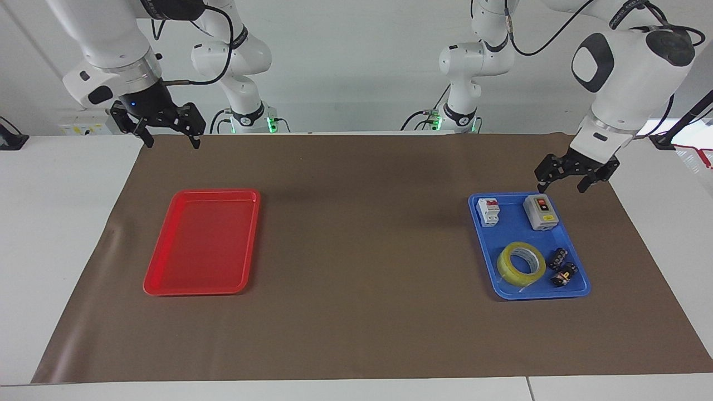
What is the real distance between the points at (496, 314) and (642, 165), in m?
0.83
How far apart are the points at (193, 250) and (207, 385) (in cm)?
35.7
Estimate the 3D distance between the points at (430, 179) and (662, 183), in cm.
79.1
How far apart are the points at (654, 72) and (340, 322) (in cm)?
77.3
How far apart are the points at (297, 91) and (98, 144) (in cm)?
94.1
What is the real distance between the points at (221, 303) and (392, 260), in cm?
46.5
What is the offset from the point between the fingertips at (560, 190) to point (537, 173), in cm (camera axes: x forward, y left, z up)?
-3.8, 7.0, 3.5
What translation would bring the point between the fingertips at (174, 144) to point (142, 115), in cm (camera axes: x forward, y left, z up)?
-12.2, -1.2, 2.9
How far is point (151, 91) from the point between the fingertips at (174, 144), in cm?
16.3
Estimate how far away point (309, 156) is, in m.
1.18
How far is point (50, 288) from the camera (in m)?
0.89
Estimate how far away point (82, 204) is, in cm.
104.6
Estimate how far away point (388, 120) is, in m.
2.02
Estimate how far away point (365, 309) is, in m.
0.88
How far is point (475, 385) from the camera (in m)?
0.78
